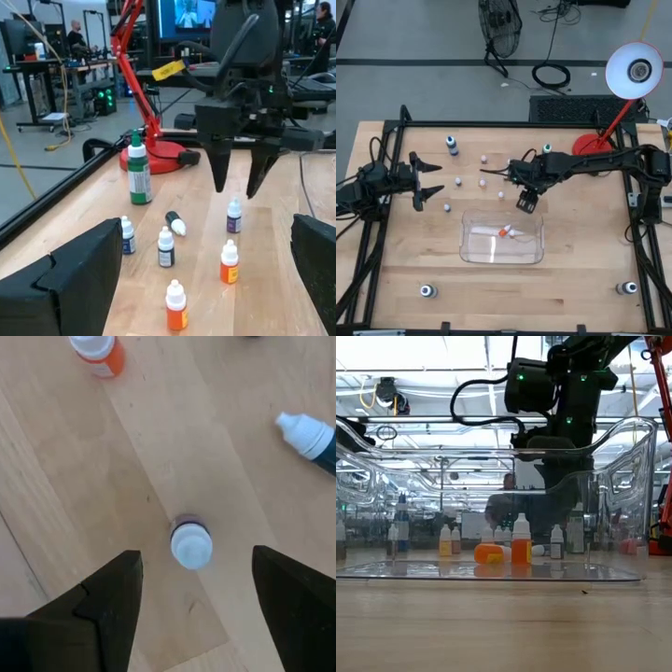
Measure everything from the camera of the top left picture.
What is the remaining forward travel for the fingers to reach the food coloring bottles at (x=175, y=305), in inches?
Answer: 4.1 in
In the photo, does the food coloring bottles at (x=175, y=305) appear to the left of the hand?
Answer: Yes
